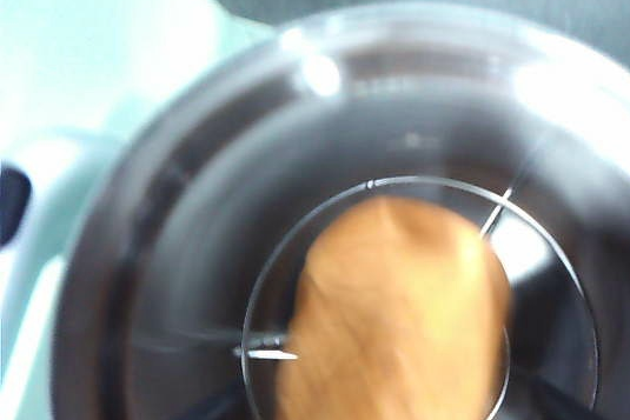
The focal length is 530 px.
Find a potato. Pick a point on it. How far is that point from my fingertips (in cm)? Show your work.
Where the fingertips would meet: at (390, 397), depth ≈ 12.3 cm
Potato: at (389, 377), depth ≈ 11.1 cm
Ahead = object depth - fingertip depth = 11.1 - 12.3 = -1.2 cm
Right of the fingertips ≈ 0.0 cm
Down from the fingertips ≈ -0.7 cm
Distance = √(ahead² + right² + down²) = √((-1.2)² + 0.0² + (-0.7)²) = 1.4 cm
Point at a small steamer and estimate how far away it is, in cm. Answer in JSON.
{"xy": [106, 344], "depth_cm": 12.2}
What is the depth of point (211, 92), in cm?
11.4
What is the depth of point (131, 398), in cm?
12.7
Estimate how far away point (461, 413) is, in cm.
11.1
